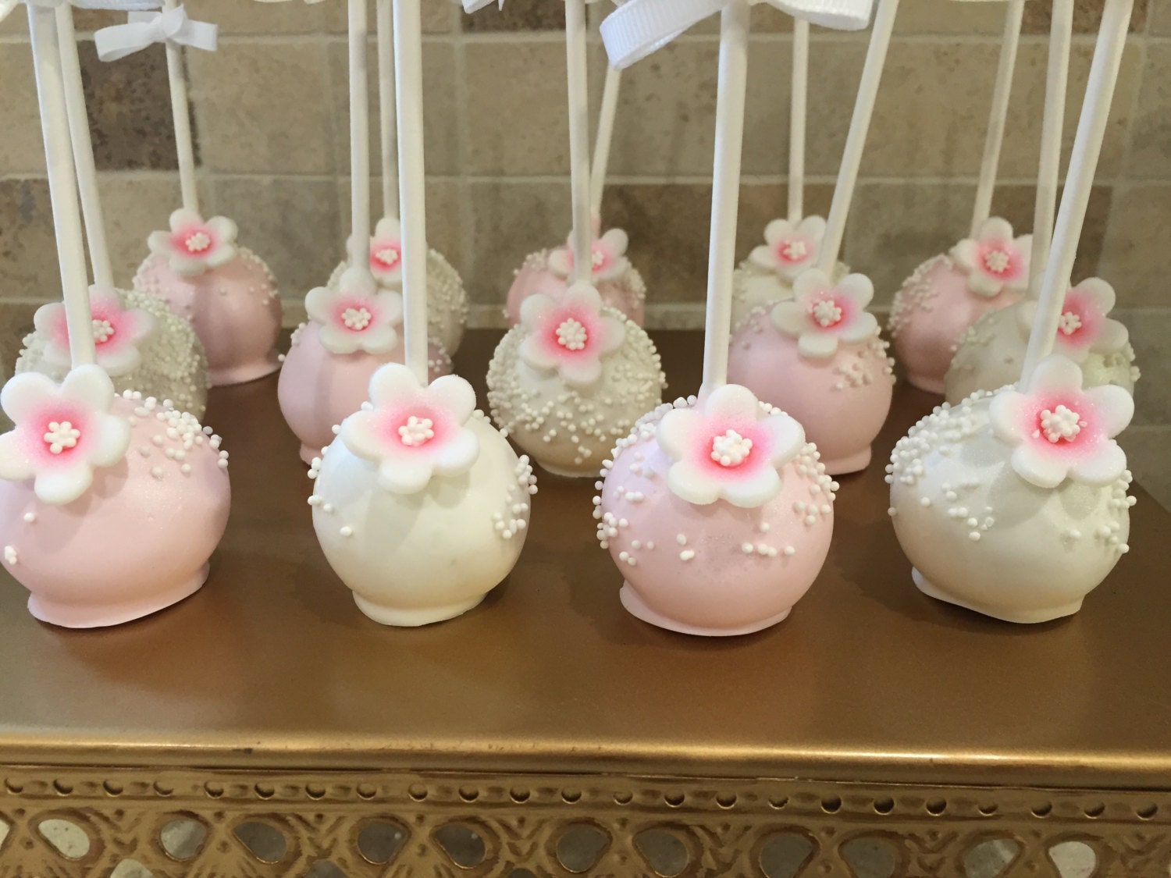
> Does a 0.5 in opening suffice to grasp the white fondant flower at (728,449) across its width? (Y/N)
N.
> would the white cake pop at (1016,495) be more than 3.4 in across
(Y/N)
N.
